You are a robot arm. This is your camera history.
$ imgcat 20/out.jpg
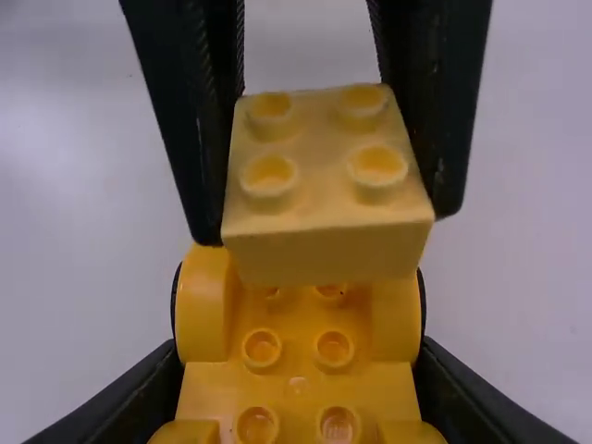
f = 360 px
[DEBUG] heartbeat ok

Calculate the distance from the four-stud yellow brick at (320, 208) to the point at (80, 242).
~112 millimetres
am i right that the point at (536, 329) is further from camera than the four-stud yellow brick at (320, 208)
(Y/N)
Y
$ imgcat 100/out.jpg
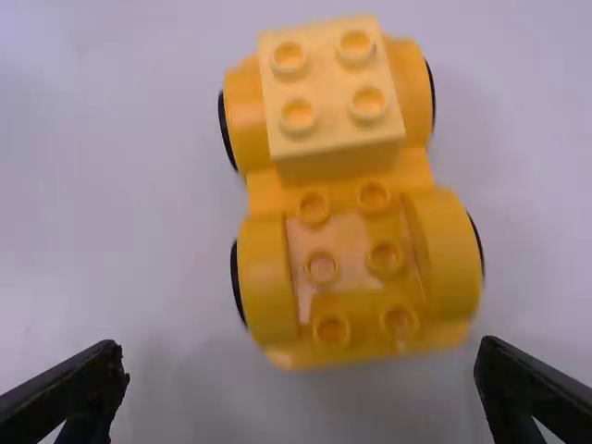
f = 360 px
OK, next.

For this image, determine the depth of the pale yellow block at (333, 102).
~87 millimetres
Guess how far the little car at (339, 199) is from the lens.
~97 millimetres
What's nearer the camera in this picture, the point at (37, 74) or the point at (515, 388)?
The point at (515, 388)
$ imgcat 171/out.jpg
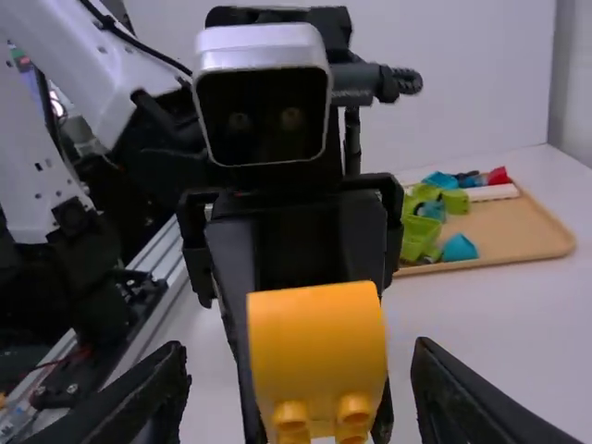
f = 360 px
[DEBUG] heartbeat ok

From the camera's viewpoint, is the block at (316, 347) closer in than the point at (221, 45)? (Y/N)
Y
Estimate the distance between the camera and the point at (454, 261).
~463 millimetres
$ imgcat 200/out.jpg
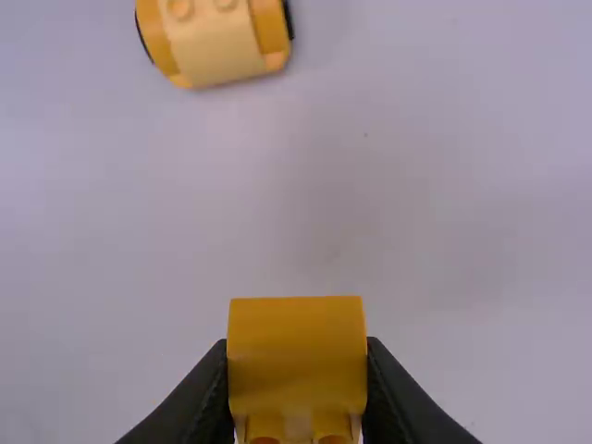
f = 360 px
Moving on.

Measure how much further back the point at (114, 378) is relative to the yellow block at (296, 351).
~130 millimetres
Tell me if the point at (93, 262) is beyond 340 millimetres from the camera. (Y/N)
N
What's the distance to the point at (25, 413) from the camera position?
~223 millimetres
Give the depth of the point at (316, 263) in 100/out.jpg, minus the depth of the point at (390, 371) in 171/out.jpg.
-263 millimetres
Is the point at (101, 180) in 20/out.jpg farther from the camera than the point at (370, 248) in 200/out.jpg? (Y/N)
N
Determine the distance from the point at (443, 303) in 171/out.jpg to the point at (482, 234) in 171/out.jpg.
~155 millimetres
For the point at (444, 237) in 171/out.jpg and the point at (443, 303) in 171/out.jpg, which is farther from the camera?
The point at (444, 237) in 171/out.jpg
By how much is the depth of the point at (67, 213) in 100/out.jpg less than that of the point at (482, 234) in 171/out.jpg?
383 millimetres
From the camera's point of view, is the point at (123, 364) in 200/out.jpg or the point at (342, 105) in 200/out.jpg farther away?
The point at (123, 364) in 200/out.jpg
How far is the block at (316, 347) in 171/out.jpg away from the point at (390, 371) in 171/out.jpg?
~308 millimetres
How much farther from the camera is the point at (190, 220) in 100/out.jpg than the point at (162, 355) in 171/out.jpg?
42 millimetres
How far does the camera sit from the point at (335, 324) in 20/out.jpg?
~77 millimetres
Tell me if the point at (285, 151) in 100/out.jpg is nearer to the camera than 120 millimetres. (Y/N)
Y
